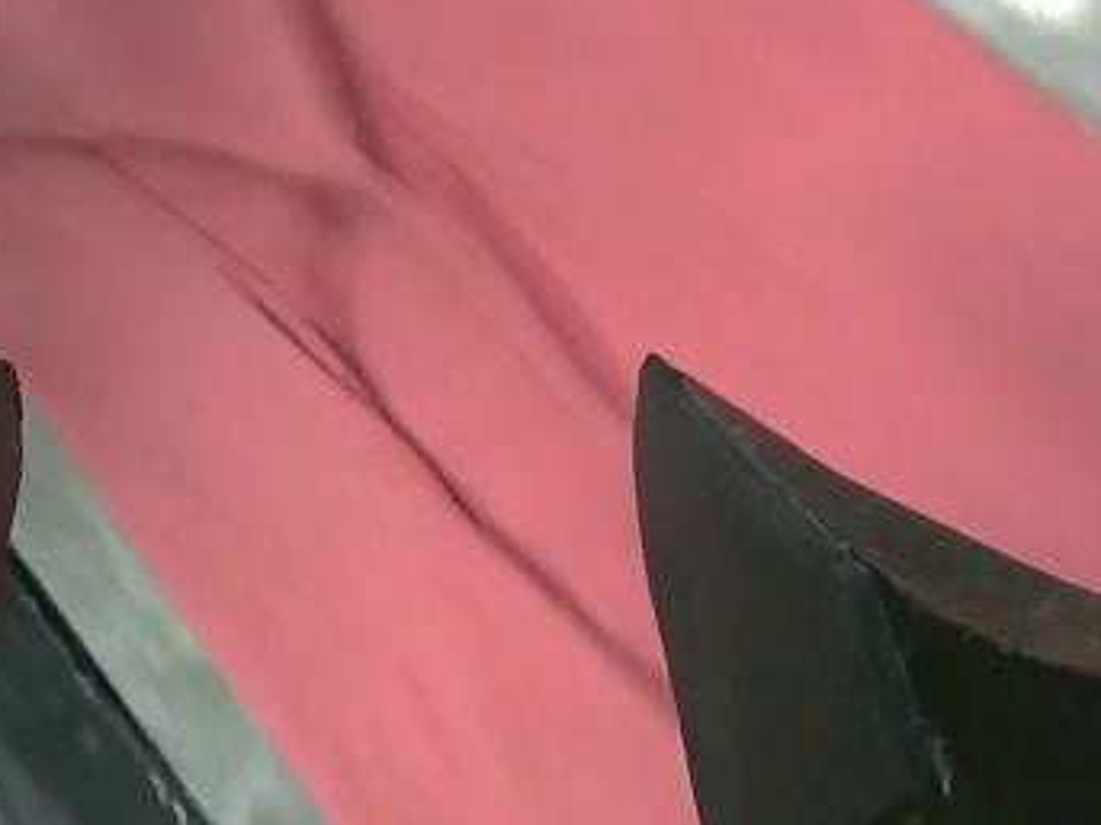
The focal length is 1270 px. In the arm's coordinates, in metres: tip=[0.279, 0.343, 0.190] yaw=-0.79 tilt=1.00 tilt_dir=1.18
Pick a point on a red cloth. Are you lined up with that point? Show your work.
Red cloth: pixel (322, 78)
Going straight down, the gripper lands at: (735, 323)
Error right in the image ≈ -0.113 m
Error up in the image ≈ 0.066 m
Image right, in the arm's axes = (cos(yaw), sin(yaw)) = (cos(-0.79), sin(-0.79)) = (0.704, -0.710)
Image up, in the arm's axes = (-sin(yaw), cos(yaw)) = (0.710, 0.704)
Move = error right × image right + error up × image up = -0.113 × (0.704, -0.710) + 0.066 × (0.710, 0.704) = (-0.033, 0.127) m
New position = tip + move = (0.279, 0.343) + (-0.033, 0.127) = (0.246, 0.470) m
Length of the move = √((-0.033)² + 0.127²) = 0.131 m
Lined up (within 0.02 m)? 0.131 ≥ 0.02, so no
